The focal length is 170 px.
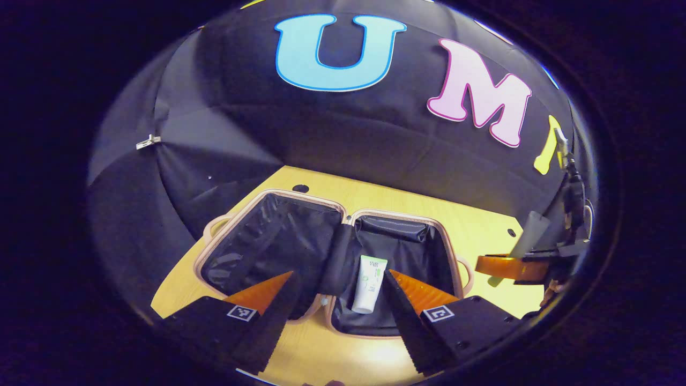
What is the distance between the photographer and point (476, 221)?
509 millimetres

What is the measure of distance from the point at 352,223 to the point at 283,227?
14.8cm

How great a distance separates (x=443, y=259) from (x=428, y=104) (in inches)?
15.86

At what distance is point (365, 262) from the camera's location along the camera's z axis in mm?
315

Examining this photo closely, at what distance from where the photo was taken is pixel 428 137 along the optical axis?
38.8 centimetres

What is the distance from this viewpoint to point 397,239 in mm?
377

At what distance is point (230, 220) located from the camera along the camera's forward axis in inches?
12.32

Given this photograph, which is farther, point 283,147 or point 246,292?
point 283,147

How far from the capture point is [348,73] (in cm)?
30.1

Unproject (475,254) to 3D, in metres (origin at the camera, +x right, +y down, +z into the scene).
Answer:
(0.411, 0.204, 0.380)

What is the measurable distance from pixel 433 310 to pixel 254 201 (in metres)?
0.413

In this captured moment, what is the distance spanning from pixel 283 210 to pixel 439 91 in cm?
50.0

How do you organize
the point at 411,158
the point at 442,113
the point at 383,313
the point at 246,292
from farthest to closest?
the point at 411,158 → the point at 442,113 → the point at 383,313 → the point at 246,292

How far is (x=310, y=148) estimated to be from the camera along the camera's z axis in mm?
501

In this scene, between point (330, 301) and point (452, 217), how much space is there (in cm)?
51.3

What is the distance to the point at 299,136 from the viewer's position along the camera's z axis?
471 mm

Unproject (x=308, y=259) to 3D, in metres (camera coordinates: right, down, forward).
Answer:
(-0.060, 0.131, 0.289)

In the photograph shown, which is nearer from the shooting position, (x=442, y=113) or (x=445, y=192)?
(x=442, y=113)

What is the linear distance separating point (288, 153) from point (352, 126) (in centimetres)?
24.0

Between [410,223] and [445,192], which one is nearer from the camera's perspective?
[410,223]

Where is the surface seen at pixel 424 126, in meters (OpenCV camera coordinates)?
(0.212, -0.203, 0.369)

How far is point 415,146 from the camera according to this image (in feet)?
1.378

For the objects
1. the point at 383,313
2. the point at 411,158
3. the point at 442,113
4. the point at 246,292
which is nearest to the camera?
the point at 246,292
